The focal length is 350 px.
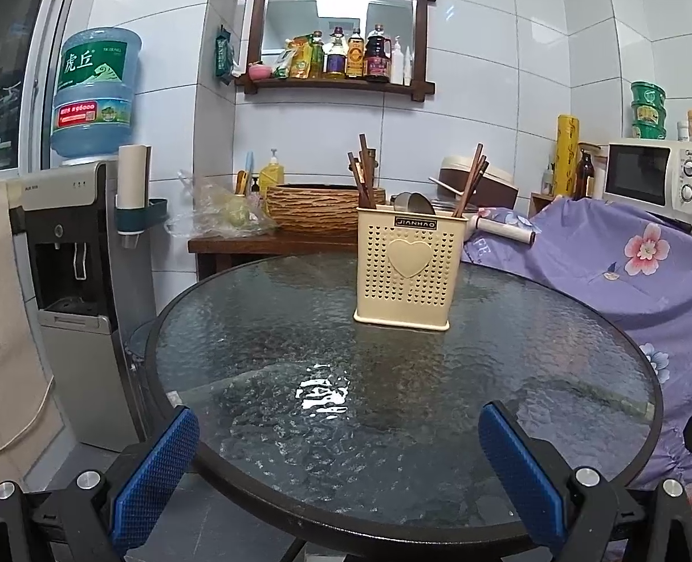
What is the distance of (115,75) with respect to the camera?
0.680 m

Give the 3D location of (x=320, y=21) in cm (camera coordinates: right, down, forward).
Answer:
(-10.0, -107.9, 115.7)

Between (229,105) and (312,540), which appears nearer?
(312,540)

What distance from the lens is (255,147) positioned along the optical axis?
1311 millimetres

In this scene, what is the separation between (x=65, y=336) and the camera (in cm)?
78.3

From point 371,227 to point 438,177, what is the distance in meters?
1.051

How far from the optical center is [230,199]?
1035 mm

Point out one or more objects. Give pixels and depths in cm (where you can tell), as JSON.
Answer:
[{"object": "metal spoon", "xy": [411, 203]}, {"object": "cream perforated utensil holder", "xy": [406, 269], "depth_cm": 44.8}, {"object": "water dispenser", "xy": [72, 286]}, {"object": "round glass table", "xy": [283, 355]}, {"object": "microwave", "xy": [654, 172]}, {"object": "wooden side table", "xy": [249, 247], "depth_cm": 96.7}]

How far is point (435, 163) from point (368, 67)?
0.473 metres

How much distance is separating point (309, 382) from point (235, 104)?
4.251 feet

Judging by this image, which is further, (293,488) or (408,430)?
(408,430)

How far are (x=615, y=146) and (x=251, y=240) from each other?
128.5cm

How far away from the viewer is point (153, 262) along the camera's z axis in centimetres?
103.0

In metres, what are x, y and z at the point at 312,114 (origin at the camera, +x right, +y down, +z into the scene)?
(-0.131, -0.666, 1.278)

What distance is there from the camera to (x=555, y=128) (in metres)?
1.285

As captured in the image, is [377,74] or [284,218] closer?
[284,218]

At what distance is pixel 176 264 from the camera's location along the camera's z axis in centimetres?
103.4

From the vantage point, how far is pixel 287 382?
0.337 metres
